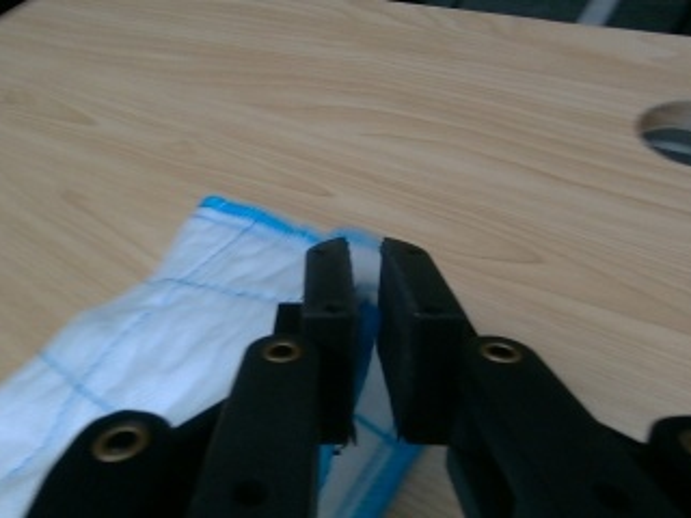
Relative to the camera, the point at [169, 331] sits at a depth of 7 inches.
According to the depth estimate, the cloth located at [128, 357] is 7 inches from the camera.
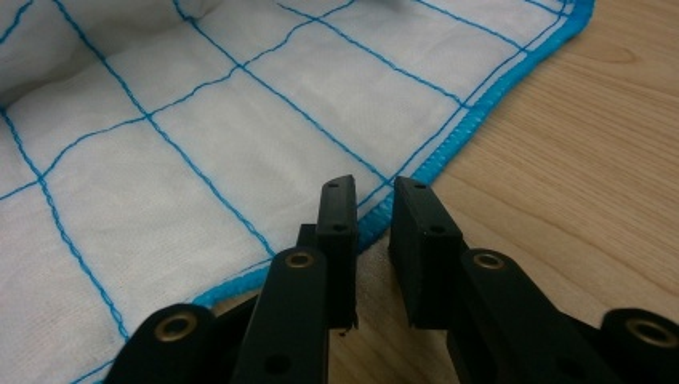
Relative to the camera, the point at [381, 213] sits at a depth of 5 inches.
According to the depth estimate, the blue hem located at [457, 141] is 5 inches from the camera.
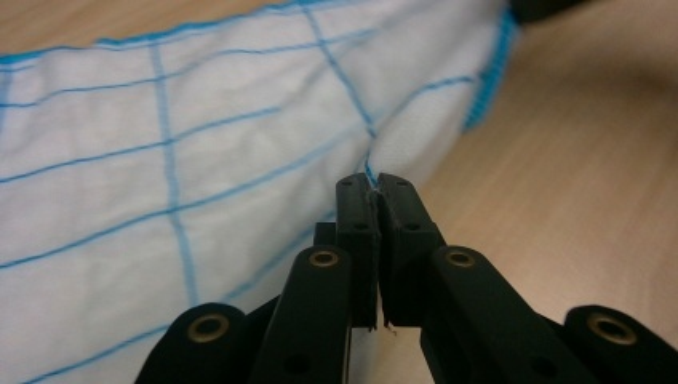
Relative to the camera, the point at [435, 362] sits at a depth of 3 inches.
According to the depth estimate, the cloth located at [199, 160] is 7 inches from the camera.
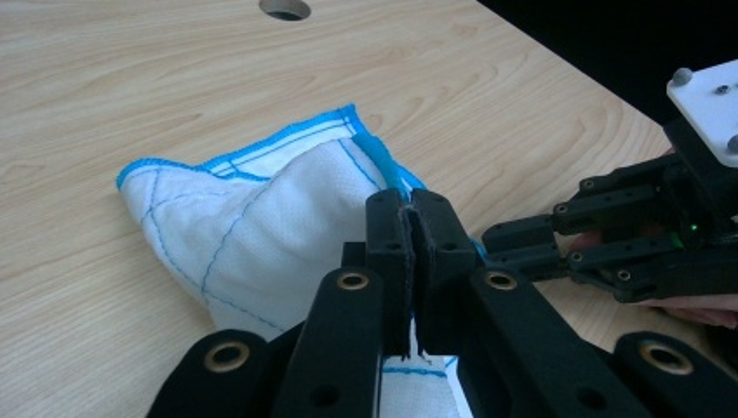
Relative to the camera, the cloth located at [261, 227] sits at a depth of 6 inches.
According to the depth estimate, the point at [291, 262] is 6 inches from the camera.
